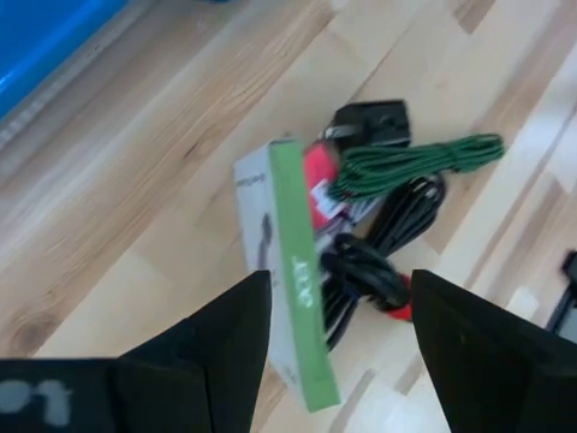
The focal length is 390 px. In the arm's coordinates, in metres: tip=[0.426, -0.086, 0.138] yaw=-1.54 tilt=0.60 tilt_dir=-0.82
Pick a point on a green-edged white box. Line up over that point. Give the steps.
Green-edged white box: pixel (273, 200)
Where the gripper would land: (221, 259)
Error right in the image ~ 0.001 m
Error up in the image ~ 0.029 m
Image right, in the arm's axes = (cos(yaw), sin(yaw)) = (cos(-1.54), sin(-1.54)) = (0.031, -1.000)
Image up, in the arm's axes = (-sin(yaw), cos(yaw)) = (1.000, 0.031)
Move = error right * image right + error up * image up = 0.001 * (0.031, -1.000) + 0.029 * (1.000, 0.031) = (0.029, 0.000) m
Goal = tip + move = (0.426, -0.086) + (0.029, 0.000) = (0.455, -0.086) m
Distance to move = sqrt(0.029**2 + 0.000**2) = 0.029 m
Lined up before moving (within 0.02 m)? 0.029 >= 0.02, so no
